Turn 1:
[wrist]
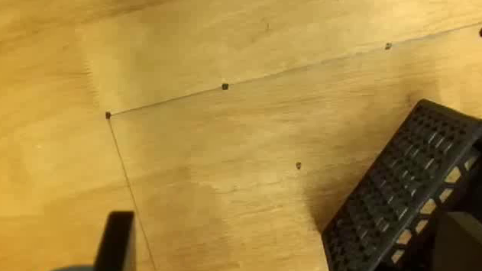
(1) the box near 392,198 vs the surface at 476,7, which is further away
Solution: the surface at 476,7
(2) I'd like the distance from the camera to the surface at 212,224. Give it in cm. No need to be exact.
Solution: 48 cm
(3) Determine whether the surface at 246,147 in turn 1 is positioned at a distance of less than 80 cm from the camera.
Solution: yes
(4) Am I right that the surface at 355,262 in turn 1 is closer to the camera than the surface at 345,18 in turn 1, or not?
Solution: yes
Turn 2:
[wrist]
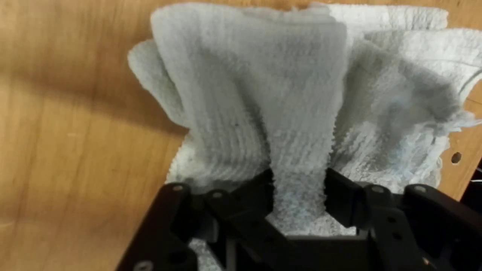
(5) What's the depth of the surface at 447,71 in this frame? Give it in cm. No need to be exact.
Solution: 15 cm
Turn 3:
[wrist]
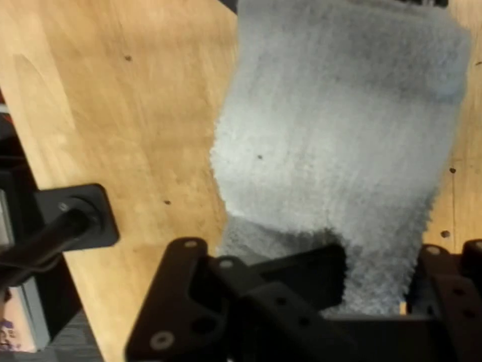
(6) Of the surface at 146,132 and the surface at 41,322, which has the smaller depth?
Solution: the surface at 146,132
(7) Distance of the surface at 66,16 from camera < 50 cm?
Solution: yes
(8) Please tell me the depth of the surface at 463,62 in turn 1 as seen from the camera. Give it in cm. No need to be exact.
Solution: 44 cm
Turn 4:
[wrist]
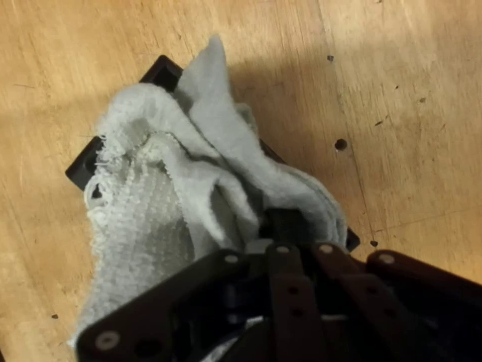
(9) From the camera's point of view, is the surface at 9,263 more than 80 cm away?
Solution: no
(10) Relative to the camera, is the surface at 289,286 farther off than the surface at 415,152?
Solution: no
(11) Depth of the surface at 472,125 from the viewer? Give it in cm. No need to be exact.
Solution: 31 cm
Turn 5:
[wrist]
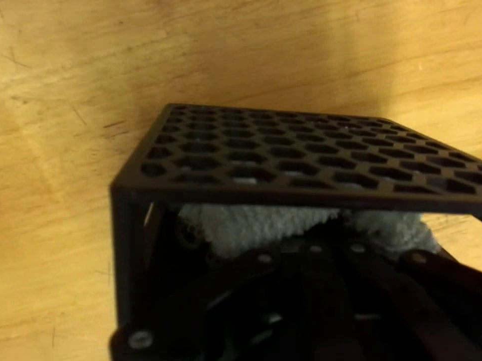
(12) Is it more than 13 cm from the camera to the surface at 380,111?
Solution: yes
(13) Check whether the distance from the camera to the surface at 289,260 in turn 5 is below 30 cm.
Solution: yes
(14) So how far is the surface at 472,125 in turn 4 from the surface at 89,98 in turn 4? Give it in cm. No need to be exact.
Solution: 32 cm
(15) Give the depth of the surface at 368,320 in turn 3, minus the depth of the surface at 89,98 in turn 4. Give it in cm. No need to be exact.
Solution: -22 cm
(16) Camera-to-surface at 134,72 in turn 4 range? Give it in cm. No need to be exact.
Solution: 30 cm
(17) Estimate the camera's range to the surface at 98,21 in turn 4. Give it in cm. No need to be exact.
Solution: 30 cm
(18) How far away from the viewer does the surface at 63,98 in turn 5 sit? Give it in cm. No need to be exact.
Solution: 21 cm
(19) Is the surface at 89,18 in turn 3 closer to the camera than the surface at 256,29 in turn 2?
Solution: no
